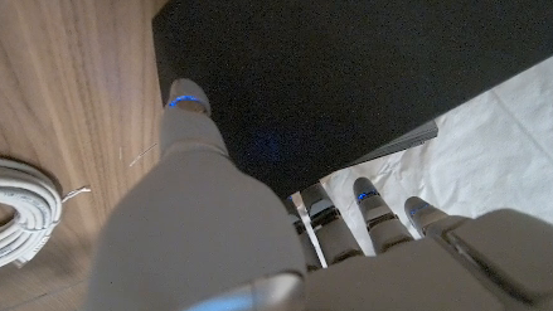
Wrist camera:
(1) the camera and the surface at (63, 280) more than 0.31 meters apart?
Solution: yes
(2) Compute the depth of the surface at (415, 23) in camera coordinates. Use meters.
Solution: 0.138 meters
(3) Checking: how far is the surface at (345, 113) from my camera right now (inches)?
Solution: 5.0 inches
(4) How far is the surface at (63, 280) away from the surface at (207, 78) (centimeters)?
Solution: 48.9 centimeters
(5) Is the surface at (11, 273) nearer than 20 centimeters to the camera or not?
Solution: no
